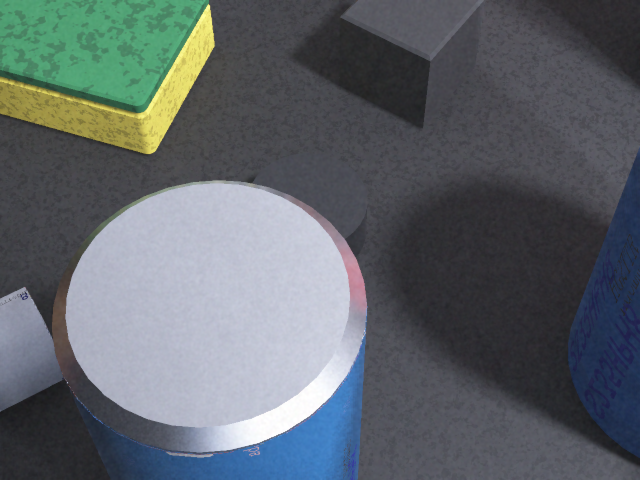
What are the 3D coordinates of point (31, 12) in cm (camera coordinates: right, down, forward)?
(-11.3, -8.9, 41.1)

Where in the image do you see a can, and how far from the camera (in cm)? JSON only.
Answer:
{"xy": [216, 338], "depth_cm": 23.8}

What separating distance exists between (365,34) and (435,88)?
0.03 metres

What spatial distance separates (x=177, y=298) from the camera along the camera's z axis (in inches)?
9.61

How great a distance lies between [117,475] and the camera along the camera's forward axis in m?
0.26

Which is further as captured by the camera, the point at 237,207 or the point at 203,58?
the point at 203,58

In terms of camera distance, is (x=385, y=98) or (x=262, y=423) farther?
(x=385, y=98)

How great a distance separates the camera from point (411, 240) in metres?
0.39

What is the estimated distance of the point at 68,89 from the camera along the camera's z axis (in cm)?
39.0

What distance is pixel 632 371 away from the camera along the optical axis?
30.3cm

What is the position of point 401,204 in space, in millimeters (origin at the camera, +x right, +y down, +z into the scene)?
(31, -13, 395)

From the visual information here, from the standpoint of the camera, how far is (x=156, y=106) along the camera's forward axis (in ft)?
1.30

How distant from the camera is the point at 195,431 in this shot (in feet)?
0.74

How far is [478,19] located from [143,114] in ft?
0.44

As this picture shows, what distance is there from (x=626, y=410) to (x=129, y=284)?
160 millimetres

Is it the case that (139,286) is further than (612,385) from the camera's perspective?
No

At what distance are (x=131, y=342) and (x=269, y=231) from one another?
0.141 ft

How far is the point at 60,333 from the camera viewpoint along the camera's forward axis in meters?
0.24
